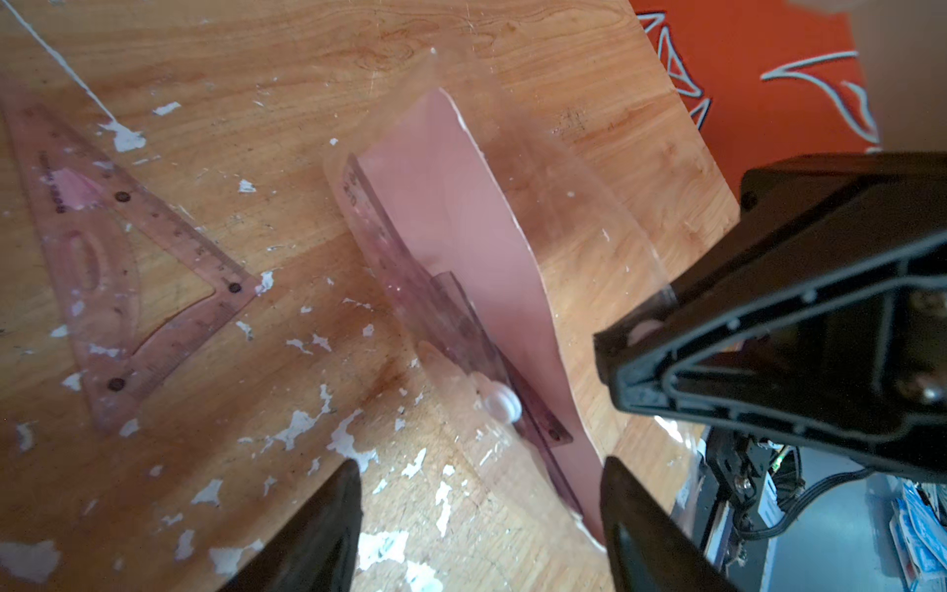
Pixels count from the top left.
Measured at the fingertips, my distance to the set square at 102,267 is 16 cm.
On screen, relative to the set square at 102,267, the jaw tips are lower.
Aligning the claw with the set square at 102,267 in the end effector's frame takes 14 cm left and 4 cm up.
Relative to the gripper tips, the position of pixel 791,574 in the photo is lower.
